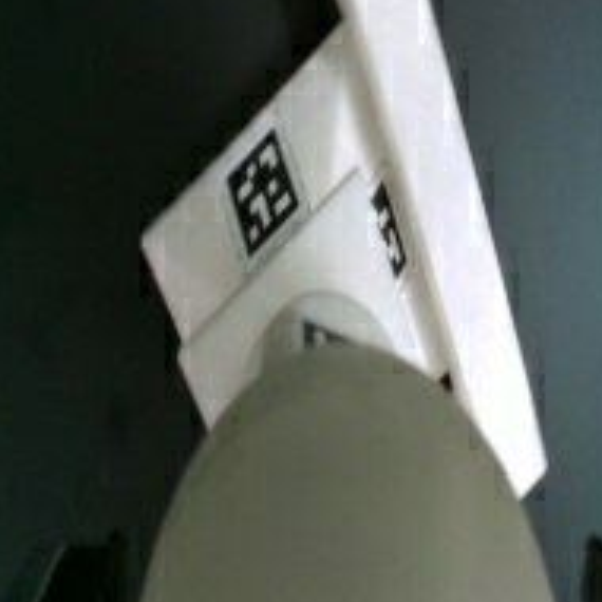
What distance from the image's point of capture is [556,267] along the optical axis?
0.204 meters

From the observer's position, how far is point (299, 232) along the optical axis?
13.0 centimetres

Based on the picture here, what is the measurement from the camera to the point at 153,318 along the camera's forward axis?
0.195 meters

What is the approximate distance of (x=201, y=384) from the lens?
0.443 ft

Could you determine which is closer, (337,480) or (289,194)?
(337,480)

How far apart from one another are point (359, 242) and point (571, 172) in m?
0.116

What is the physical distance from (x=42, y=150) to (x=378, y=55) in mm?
119

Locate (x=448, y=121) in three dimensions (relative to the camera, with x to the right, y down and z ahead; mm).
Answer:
(47, -32, 160)

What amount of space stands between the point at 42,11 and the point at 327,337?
0.128 metres

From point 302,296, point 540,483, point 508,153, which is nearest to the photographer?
point 302,296

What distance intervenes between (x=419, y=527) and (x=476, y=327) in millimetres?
119

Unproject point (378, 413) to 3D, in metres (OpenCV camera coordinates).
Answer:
(0.011, 0.009, 0.067)

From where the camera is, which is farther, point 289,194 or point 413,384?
point 289,194

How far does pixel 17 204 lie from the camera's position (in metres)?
0.184

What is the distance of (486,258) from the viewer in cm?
16.8

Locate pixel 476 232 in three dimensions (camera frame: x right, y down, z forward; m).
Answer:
(0.059, -0.013, 0.166)

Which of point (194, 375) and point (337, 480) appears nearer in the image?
point (337, 480)

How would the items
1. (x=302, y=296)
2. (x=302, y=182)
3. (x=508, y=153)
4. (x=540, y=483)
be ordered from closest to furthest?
(x=302, y=296)
(x=302, y=182)
(x=508, y=153)
(x=540, y=483)

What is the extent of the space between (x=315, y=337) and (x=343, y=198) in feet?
0.101

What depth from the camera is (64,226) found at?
0.613 ft

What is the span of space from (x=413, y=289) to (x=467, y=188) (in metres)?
0.031

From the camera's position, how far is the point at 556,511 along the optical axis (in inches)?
8.75

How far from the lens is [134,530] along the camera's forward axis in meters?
0.209
